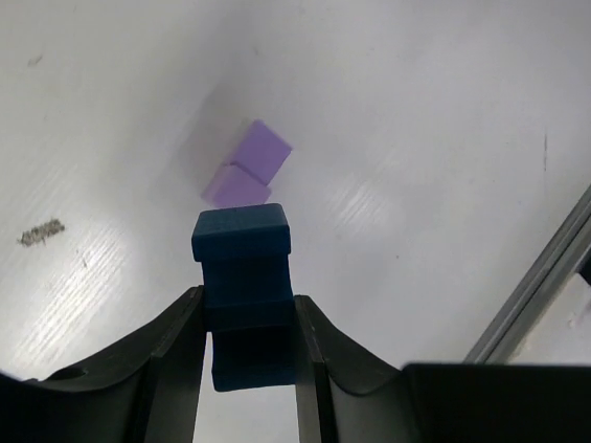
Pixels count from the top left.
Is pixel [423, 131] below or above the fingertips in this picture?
In the picture, pixel [423, 131] is above the fingertips.

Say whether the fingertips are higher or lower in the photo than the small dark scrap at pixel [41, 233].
The fingertips are lower in the photo.

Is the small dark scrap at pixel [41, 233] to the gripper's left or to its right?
It's left for the small dark scrap at pixel [41, 233].

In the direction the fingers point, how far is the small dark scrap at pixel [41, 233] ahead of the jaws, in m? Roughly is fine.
0.11 m forward.

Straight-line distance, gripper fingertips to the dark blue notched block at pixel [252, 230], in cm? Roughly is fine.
Roughly 3 cm.

